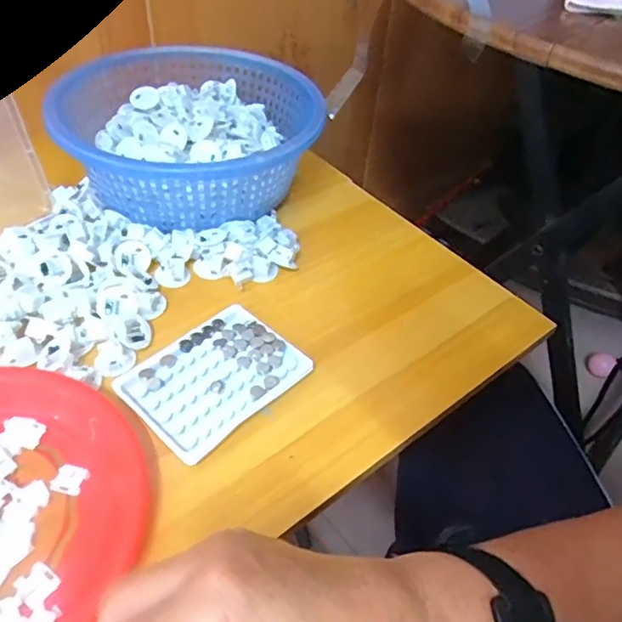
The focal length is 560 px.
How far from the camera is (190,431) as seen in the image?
1.345 feet

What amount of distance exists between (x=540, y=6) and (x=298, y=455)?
45.7 cm

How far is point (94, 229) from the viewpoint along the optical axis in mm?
541

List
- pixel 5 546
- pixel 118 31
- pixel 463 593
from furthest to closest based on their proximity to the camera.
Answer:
pixel 118 31, pixel 5 546, pixel 463 593

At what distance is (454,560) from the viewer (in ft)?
0.830

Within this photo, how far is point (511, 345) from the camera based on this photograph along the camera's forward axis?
1.659 ft

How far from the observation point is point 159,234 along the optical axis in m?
0.542

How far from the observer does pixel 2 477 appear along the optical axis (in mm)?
378

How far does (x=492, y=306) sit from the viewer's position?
526 mm

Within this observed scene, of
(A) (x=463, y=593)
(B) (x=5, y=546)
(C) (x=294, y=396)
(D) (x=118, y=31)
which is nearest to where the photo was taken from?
(A) (x=463, y=593)

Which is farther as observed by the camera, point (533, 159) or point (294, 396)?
point (533, 159)

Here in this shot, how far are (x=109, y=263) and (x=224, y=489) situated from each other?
0.254 meters

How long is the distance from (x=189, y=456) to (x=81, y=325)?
157mm

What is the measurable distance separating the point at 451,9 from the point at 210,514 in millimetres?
438

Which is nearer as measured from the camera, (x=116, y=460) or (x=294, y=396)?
(x=116, y=460)

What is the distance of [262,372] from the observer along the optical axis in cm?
44.7

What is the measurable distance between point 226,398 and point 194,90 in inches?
16.45

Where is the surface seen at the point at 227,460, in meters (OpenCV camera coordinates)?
(-0.060, 0.107, 0.398)

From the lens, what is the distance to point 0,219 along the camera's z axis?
0.572 m

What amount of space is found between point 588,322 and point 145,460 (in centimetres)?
113.1

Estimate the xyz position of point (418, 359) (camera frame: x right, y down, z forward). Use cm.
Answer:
(9.4, 4.2, 48.4)

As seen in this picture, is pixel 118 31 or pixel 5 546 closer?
pixel 5 546

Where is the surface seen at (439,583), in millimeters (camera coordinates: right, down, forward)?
(55, 116, 236)
